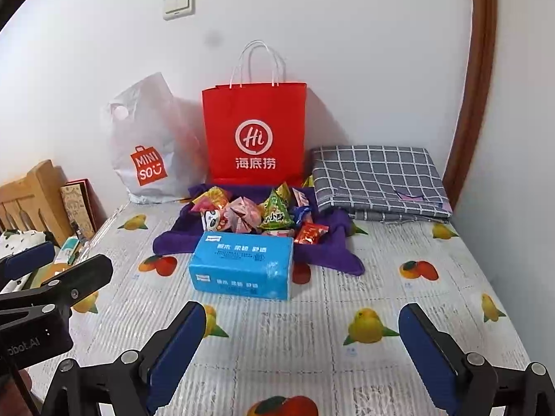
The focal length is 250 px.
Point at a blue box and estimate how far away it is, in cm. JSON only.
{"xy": [230, 263], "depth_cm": 35.6}
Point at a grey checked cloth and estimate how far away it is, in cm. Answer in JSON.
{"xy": [388, 184], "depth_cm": 59.6}
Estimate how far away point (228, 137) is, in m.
0.524
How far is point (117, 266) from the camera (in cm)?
40.2
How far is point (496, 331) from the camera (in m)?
0.314
